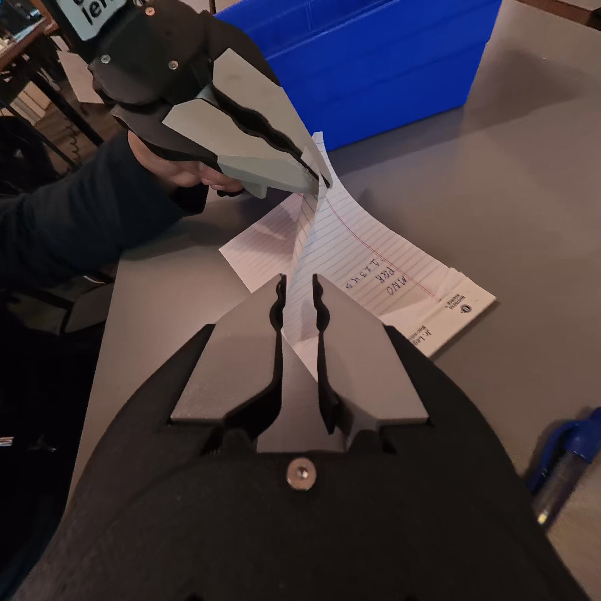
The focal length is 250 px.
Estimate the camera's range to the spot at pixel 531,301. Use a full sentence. From the viewpoint of this photo, the spot at pixel 531,301 is 163 millimetres away.
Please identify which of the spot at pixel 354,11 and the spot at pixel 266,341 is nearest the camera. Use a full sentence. Of the spot at pixel 354,11 and the spot at pixel 266,341, the camera is closer to the spot at pixel 266,341.
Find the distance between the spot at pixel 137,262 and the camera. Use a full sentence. Looking through the camera, the spot at pixel 137,262 is about 305 millimetres away.
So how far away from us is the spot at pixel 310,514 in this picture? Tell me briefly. The depth of the spot at pixel 310,514 is 44 millimetres.
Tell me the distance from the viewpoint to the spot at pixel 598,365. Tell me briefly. The spot at pixel 598,365 sits 139 millimetres from the camera.
